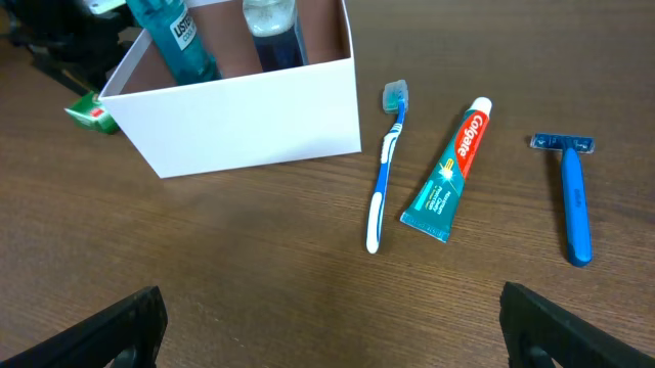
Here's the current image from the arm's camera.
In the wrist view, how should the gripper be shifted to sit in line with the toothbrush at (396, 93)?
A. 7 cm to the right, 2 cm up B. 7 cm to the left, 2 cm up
A
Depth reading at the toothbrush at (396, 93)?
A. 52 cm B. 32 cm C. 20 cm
B
